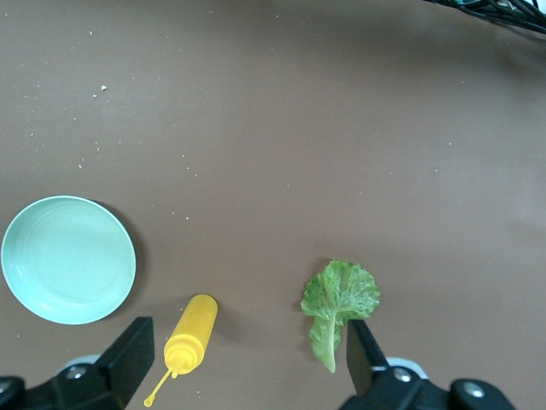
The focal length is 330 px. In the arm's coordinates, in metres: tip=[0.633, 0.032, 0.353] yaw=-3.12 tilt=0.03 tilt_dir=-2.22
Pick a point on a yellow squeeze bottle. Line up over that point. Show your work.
Yellow squeeze bottle: at (184, 349)
Spot straight below the gripper: (261, 224)
Offset right in the image ≈ -0.091 m
Offset up in the image ≈ -0.125 m
Image right, in the arm's axes = (cos(yaw), sin(yaw)) = (cos(-3.12), sin(-3.12)) = (-1.000, -0.022)
Image up, in the arm's axes = (-sin(yaw), cos(yaw)) = (0.022, -1.000)
Move = offset right × image right + offset up × image up = -0.091 × (-1.000, -0.022) + (-0.125) × (0.022, -1.000) = (0.088, 0.127) m
Goal = tip + move = (0.633, 0.032) + (0.088, 0.127) = (0.721, 0.159) m
Distance to move = √(0.088² + 0.127²) = 0.155 m
Lined up before moving (within 0.02 m)? 0.155 ≥ 0.02, so no
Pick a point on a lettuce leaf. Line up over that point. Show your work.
Lettuce leaf: at (342, 294)
Spot straight below the gripper: (261, 224)
Offset right in the image ≈ 0.124 m
Offset up in the image ≈ -0.111 m
Image right, in the arm's axes = (cos(yaw), sin(yaw)) = (cos(-3.12), sin(-3.12)) = (-1.000, -0.022)
Image up, in the arm's axes = (-sin(yaw), cos(yaw)) = (0.022, -1.000)
Move = offset right × image right + offset up × image up = 0.124 × (-1.000, -0.022) + (-0.111) × (0.022, -1.000) = (-0.126, 0.108) m
Goal = tip + move = (0.633, 0.032) + (-0.126, 0.108) = (0.507, 0.140) m
Distance to move = √((-0.126)² + 0.108²) = 0.166 m
Lined up before moving (within 0.02 m)? 0.166 ≥ 0.02, so no
